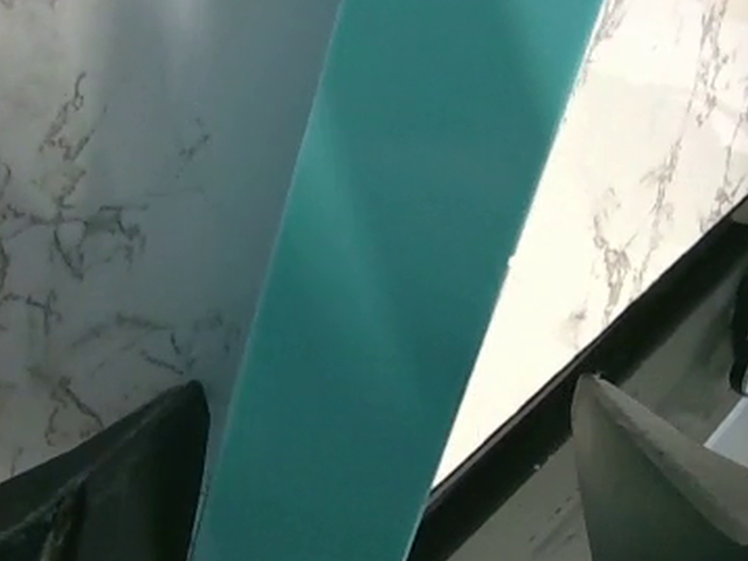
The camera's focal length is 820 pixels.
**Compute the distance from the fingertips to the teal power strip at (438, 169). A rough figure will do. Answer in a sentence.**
The teal power strip at (438, 169) is 0.06 m away.

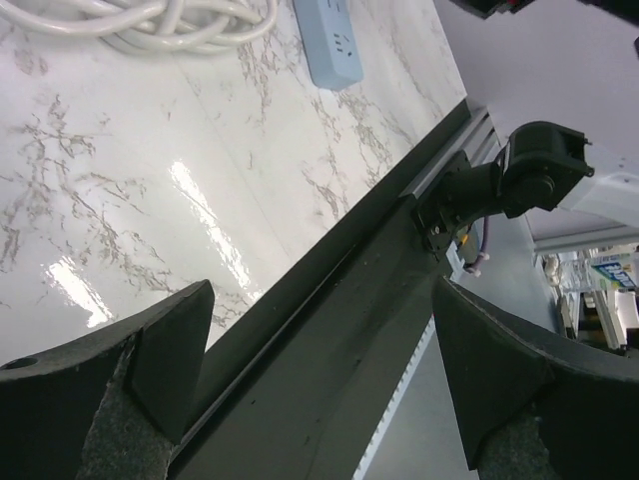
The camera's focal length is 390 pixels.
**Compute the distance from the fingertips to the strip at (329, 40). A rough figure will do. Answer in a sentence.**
The strip at (329, 40) is 0.26 m away.

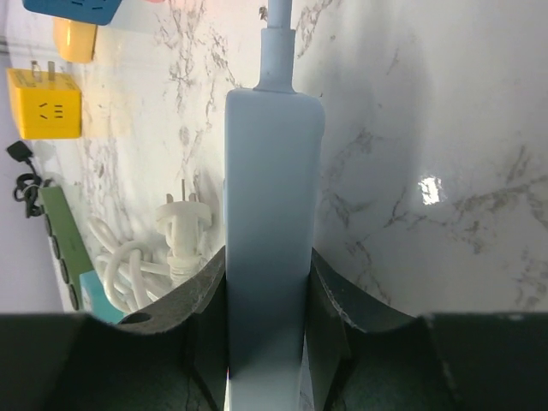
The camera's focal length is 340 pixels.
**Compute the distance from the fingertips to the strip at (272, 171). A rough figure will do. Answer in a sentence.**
The strip at (272, 171) is 0.06 m away.

